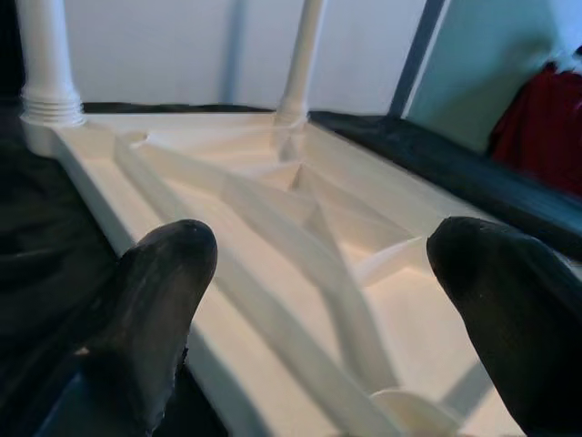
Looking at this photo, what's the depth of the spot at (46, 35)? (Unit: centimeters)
It's about 33.9 centimeters away.
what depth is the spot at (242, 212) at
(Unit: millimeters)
It's about 315 millimeters away.
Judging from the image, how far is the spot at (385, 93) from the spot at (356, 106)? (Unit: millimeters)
The distance is about 87 millimeters.
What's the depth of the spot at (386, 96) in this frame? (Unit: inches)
Somewhere near 33.9 inches.
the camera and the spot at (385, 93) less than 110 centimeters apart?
Yes.
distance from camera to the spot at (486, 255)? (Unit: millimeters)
80 millimeters.
